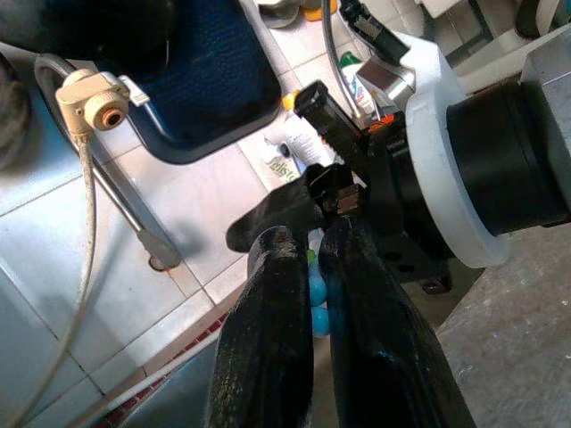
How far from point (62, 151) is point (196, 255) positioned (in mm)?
242

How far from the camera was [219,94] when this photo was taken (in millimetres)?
580

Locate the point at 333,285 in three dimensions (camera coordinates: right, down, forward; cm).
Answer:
(0.9, 1.5, 7.6)

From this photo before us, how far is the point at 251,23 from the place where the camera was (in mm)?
684

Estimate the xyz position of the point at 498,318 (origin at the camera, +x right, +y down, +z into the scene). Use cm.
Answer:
(11.0, 5.5, 18.8)

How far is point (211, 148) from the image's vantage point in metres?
0.595

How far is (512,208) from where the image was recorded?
10.4 cm

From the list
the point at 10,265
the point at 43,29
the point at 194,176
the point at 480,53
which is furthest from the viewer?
the point at 480,53

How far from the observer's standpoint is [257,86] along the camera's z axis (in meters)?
0.620

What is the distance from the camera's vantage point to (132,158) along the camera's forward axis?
1.790 ft

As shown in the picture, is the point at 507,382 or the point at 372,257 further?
the point at 507,382

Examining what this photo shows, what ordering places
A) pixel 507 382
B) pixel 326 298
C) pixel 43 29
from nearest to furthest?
pixel 326 298
pixel 507 382
pixel 43 29

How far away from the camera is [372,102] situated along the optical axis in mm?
717

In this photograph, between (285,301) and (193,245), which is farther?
(193,245)

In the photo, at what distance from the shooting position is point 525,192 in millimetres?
100

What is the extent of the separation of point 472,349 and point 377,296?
0.480ft

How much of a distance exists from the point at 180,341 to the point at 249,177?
11.39 inches

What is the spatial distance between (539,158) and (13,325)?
0.565 m

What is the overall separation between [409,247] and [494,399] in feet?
0.293

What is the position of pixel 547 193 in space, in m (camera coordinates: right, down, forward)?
(0.070, -0.006, 0.097)

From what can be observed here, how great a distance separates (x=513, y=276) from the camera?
21.0 cm

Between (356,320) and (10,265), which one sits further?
(10,265)

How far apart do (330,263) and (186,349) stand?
45.0 cm
